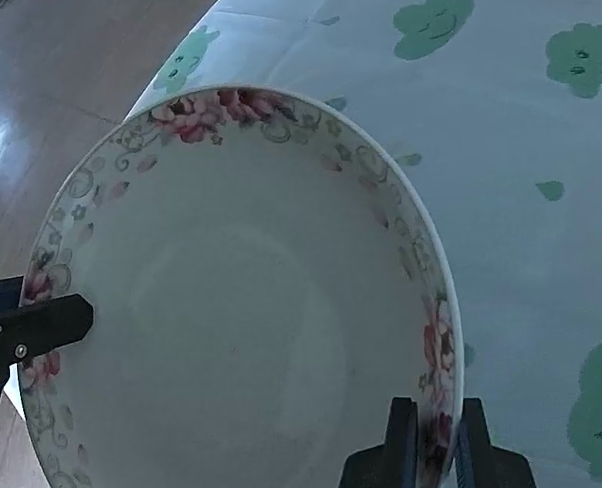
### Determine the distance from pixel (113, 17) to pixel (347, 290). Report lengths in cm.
255 cm

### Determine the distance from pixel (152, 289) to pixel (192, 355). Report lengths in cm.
3 cm

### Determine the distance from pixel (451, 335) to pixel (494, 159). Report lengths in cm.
14 cm

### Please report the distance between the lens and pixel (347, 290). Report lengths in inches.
6 in

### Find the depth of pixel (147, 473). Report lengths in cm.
16 cm

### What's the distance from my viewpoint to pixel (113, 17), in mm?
2147 mm

